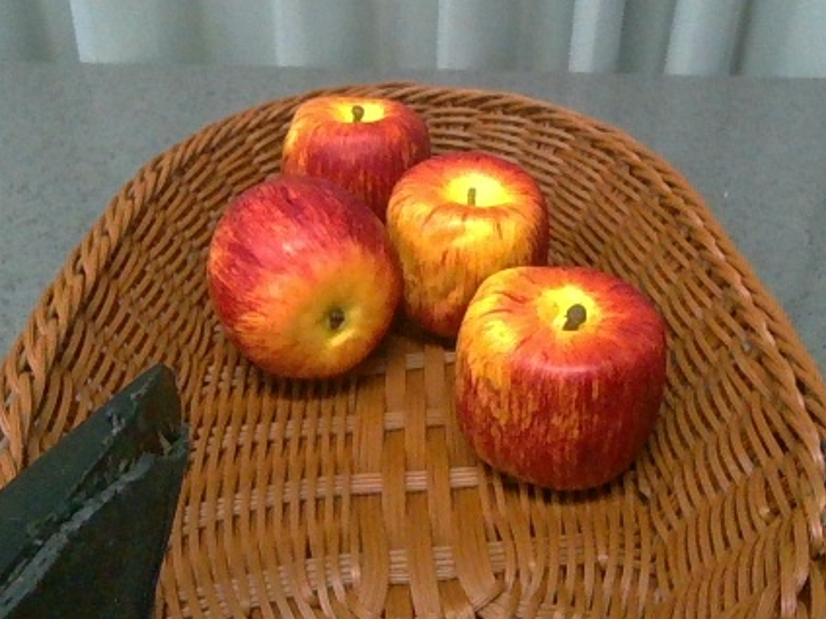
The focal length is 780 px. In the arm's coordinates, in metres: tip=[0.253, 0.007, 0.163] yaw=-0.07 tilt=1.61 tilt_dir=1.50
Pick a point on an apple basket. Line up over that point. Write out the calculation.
Apple basket: at (347, 534)
Going straight down, the gripper lands: below the picture
Offset right in the picture: about -0.028 m
Offset up in the picture: about 0.090 m
Picture right, in the arm's axes = (cos(yaw), sin(yaw)) = (cos(-0.07), sin(-0.07)) = (0.998, -0.070)
Picture up, in the arm's axes = (-sin(yaw), cos(yaw)) = (0.070, 0.998)
Move = offset right * picture right + offset up * picture up = -0.028 * (0.998, -0.070) + 0.090 * (0.070, 0.998) = (-0.022, 0.092) m
New position = tip + move = (0.253, 0.007) + (-0.022, 0.092) = (0.231, 0.099) m
Distance to move = sqrt((-0.022)^2 + 0.092^2) = 0.095 m
Lined up already (within 0.02 m)? 0.095 >= 0.02, so no
